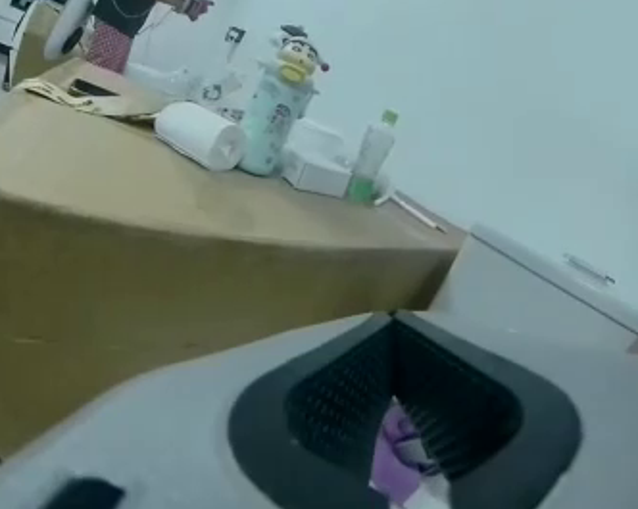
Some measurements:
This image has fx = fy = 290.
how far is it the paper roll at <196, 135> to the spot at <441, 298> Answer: 0.438 metres
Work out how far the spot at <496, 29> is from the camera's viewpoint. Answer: Somewhere near 0.551 metres.
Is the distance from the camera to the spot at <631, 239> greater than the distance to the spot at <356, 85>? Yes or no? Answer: no
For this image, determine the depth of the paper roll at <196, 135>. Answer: The depth is 0.344 metres.
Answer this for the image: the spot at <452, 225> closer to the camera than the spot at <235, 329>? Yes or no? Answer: no
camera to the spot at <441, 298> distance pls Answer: Somewhere near 0.466 metres.
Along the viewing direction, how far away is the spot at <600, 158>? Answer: About 0.411 metres from the camera.
